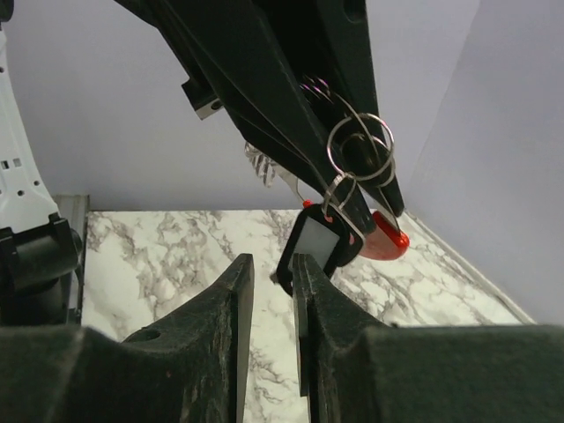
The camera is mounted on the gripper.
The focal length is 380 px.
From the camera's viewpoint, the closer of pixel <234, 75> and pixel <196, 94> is pixel <234, 75>.
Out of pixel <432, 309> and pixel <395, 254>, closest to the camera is pixel <395, 254>.
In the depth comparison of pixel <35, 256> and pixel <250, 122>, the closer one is pixel <250, 122>.
